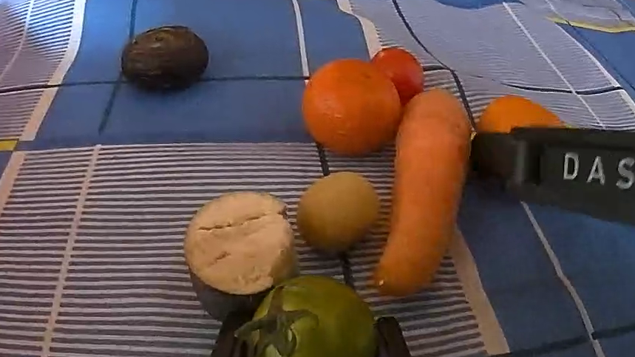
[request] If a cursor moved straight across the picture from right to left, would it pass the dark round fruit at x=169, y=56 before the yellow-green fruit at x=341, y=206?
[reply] No
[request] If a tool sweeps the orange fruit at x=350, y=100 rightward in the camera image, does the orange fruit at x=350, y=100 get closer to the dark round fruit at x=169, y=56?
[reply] No
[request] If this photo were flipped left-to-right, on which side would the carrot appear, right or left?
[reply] Left
